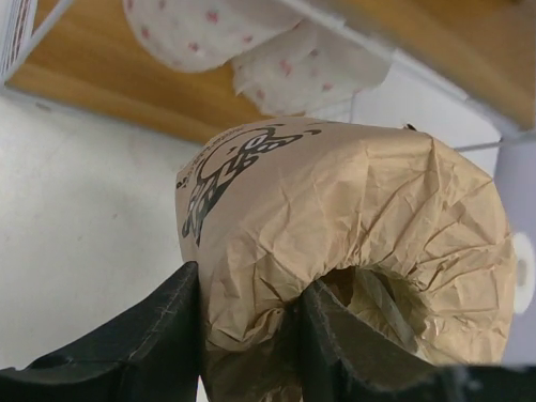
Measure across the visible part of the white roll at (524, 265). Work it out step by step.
Real size ≈ 10.7 cm
Edge pixels: (524, 234), (525, 310)
Apparent size = √((525 − 524)² + (310 − 234)²) = 76 px
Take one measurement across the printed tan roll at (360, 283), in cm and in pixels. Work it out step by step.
Real size ≈ 8.9 cm
Edge pixels: (202, 310), (514, 257)
Apparent size = √((514 − 202)² + (310 − 257)²) = 316 px
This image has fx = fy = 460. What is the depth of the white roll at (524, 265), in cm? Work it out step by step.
Depth = focal length × real size / apparent size = 460 × 10.7 / 76 = 64.8 cm
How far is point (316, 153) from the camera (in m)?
0.12
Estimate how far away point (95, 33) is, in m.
0.37
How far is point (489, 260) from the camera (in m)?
0.13
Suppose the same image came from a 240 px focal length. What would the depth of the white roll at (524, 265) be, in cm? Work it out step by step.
Depth = focal length × real size / apparent size = 240 × 10.7 / 76 = 33.8 cm
